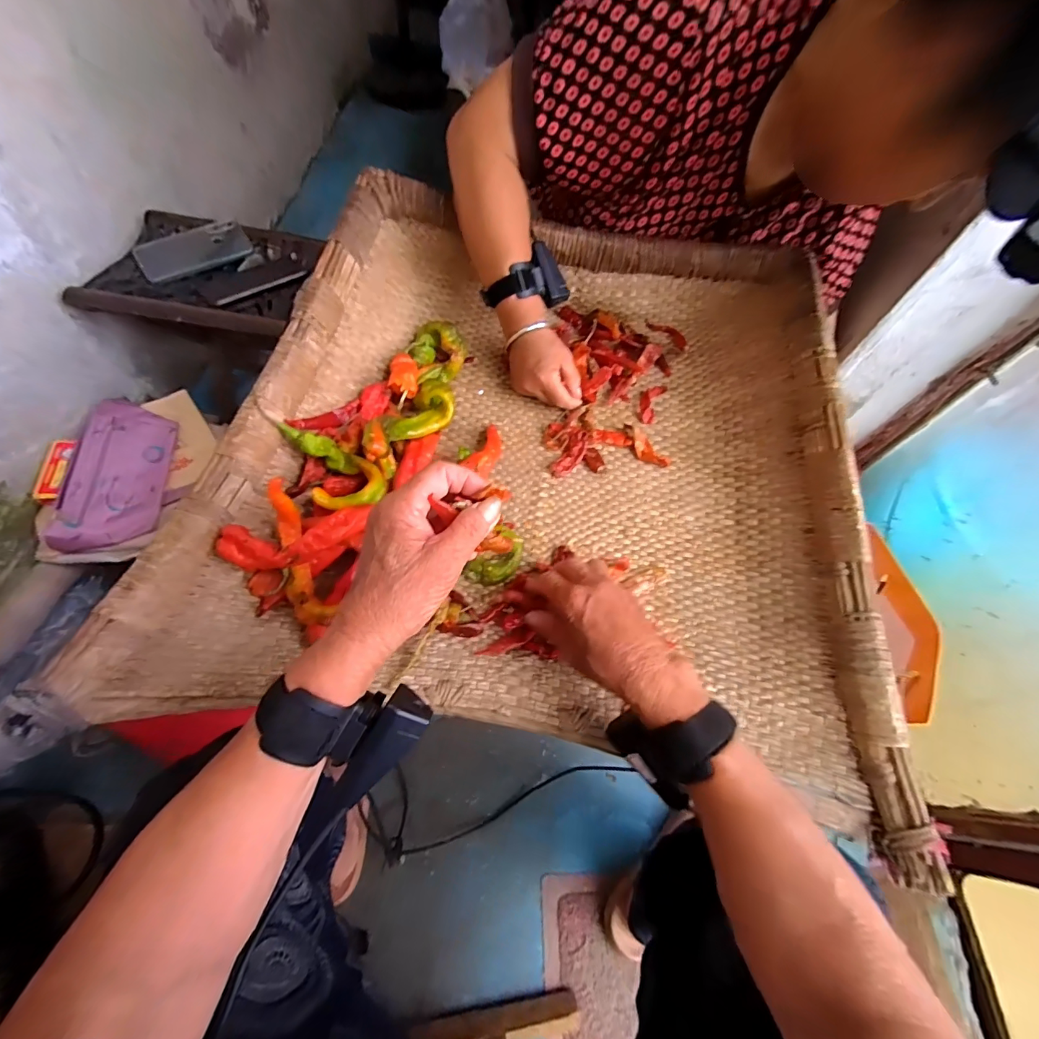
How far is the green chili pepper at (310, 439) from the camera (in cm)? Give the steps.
Edges: (263, 412), (358, 469)
True size ≈ 11.0 cm
Size in the image = √((358 − 263)² + (469 − 412)²) = 111 px
Focal length ≈ 450 px
Distance from the camera = focal length × true size ÷ size in the image = 450 × 11.0 ÷ 111 = 44.6 cm
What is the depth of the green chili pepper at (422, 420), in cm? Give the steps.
Edges: (449, 384), (392, 442)
True size ≈ 8.8 cm
Size in the image = √((449 − 392)² + (442 − 384)²) = 81 px
Distance from the camera = focal length × true size ÷ size in the image = 450 × 8.8 ÷ 81 = 48.9 cm
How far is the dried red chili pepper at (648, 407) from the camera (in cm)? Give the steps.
Edges: (659, 385), (643, 424)
True size ≈ 5.5 cm
Size in the image = √((659 − 643)² + (424 − 385)²) = 42 px
Distance from the camera = focal length × true size ÷ size in the image = 450 × 5.5 ÷ 42 = 58.9 cm
